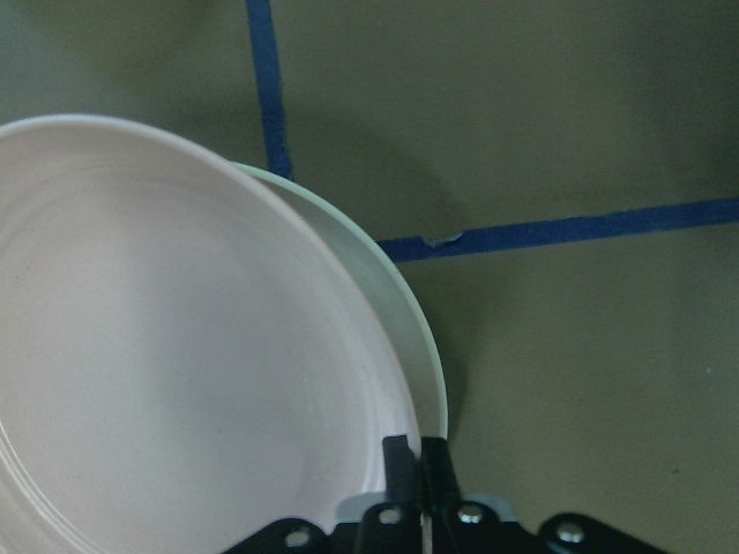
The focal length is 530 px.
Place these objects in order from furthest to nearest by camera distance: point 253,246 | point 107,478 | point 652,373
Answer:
point 652,373, point 107,478, point 253,246

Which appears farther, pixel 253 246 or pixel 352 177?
pixel 352 177

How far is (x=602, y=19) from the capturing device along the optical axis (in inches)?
7.77

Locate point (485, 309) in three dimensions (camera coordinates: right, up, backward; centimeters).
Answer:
(4.5, -1.4, -21.6)

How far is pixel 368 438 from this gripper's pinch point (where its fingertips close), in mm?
16

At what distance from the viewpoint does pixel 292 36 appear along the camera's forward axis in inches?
8.02

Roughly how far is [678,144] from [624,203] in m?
0.03

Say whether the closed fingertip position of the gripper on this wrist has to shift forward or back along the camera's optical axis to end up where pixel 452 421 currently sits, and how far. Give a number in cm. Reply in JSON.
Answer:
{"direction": "forward", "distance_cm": 6.3}

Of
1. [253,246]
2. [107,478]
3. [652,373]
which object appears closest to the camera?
[253,246]

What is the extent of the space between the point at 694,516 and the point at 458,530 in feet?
0.57

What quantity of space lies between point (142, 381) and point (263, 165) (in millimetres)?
92

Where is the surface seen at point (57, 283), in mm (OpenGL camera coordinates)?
(-105, -2, -176)

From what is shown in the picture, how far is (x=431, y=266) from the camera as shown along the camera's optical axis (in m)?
0.21

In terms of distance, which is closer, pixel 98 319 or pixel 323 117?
pixel 98 319

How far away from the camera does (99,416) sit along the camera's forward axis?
18.6 centimetres

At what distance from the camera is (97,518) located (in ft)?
0.64

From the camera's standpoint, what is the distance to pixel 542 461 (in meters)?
0.22

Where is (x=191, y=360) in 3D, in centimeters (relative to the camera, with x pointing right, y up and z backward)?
(-6.1, -2.8, -17.6)

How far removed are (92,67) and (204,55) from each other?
45mm

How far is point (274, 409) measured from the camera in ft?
0.57

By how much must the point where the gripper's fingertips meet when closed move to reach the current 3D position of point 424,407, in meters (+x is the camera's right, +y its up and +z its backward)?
(0.008, 0.006, -0.053)

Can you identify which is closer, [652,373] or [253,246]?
[253,246]

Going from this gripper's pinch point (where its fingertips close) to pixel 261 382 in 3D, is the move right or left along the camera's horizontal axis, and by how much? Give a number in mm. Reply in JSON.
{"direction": "left", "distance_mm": 49}

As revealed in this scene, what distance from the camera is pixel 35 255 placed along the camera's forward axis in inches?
6.80

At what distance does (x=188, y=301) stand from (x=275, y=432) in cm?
5.1

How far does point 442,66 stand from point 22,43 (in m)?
0.17

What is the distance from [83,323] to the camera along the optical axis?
17.9 centimetres
